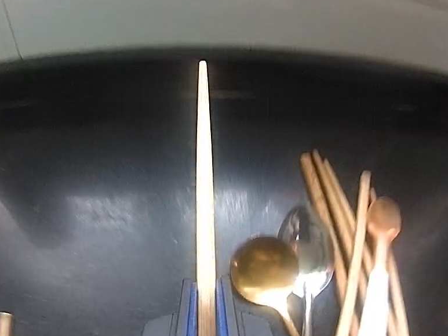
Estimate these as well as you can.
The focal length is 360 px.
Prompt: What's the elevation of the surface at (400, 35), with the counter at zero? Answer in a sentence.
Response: Its height is 0.074 meters.

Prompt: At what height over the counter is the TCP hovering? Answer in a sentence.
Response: The tips are 0.075 meters up.

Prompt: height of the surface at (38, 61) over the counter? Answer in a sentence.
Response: It's 0.039 meters up.

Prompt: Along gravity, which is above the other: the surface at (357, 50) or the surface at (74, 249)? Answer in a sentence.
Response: The surface at (357, 50) is higher.

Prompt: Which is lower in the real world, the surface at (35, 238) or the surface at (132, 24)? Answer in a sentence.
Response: The surface at (35, 238) is lower.

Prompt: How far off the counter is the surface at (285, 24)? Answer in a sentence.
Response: It's 0.067 meters up.

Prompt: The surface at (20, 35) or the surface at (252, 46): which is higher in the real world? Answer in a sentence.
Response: It's the surface at (20, 35).

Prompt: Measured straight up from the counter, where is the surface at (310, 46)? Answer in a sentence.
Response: It's 0.047 meters up.

